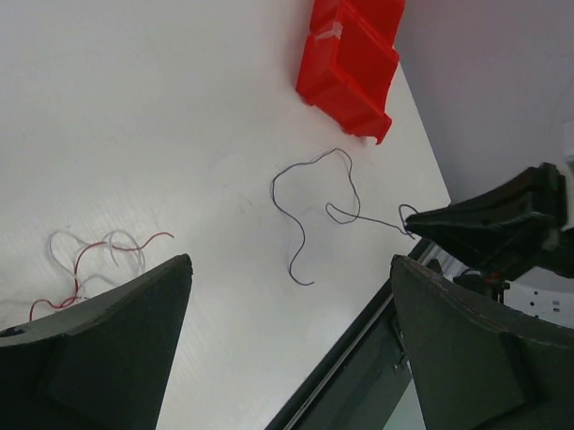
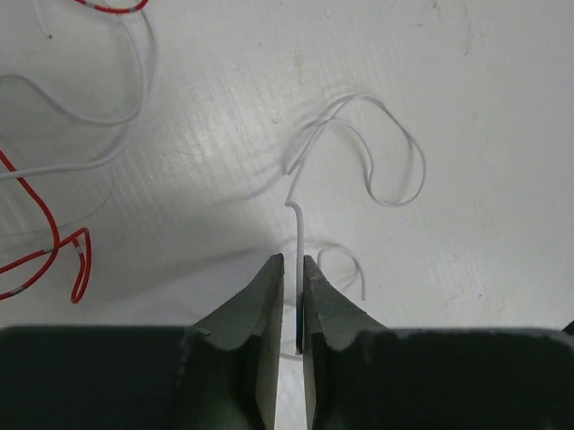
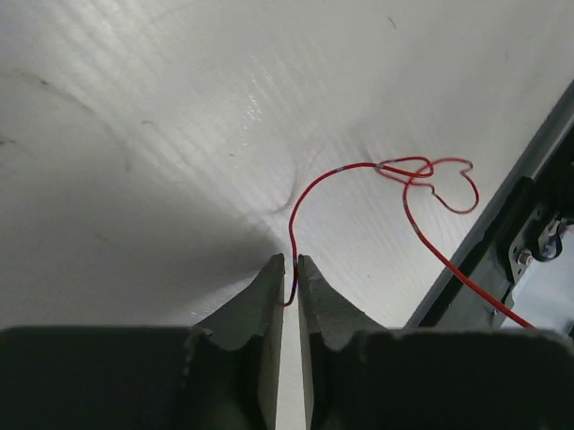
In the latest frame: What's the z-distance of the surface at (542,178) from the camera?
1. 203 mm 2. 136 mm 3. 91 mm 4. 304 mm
4. 304 mm
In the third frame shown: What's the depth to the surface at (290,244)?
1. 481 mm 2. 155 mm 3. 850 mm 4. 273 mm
2. 155 mm
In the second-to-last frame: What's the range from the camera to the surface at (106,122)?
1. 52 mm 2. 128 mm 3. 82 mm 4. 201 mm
2. 128 mm
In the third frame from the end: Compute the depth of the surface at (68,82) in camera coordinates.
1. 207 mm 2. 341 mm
2. 341 mm
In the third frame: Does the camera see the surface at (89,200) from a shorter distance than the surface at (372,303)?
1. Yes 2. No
1. Yes
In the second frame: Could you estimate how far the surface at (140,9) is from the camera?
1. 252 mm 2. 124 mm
2. 124 mm
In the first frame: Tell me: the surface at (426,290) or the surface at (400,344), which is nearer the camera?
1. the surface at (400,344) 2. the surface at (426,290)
2. the surface at (426,290)
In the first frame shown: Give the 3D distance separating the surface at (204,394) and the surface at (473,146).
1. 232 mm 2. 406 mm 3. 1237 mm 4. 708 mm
4. 708 mm
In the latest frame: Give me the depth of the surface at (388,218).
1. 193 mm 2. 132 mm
1. 193 mm
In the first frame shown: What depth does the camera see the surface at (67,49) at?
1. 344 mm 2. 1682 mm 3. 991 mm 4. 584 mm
1. 344 mm
